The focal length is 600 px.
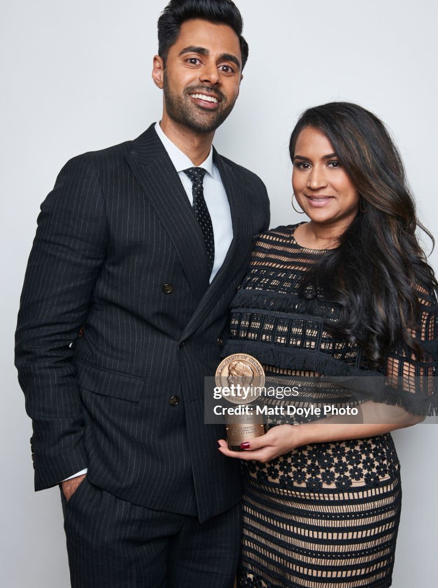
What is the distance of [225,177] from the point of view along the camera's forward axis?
243cm

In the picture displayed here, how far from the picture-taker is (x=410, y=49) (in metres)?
3.06

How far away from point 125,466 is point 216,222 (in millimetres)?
959

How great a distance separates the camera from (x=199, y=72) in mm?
2273

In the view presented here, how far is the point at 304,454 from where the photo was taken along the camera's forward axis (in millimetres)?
2170

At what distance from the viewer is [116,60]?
122 inches

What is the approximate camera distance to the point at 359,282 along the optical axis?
7.22ft

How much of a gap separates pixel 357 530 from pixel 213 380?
2.38ft

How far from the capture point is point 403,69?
121 inches

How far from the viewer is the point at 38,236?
81.7 inches

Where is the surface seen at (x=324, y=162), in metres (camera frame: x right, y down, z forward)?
(0.41, -0.51, 2.31)

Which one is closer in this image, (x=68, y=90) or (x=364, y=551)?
(x=364, y=551)

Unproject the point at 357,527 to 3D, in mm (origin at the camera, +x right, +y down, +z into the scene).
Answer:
(483, 816, 2094)

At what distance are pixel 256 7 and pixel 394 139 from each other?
39.1 inches

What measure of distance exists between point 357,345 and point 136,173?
3.28ft

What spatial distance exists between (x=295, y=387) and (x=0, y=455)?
1.84 metres

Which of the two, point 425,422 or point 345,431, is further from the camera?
point 425,422

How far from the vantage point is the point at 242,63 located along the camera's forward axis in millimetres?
2530

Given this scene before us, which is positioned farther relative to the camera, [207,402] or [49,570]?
[49,570]

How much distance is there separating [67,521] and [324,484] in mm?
921

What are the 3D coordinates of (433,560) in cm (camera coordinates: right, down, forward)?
(114, 142, 319)
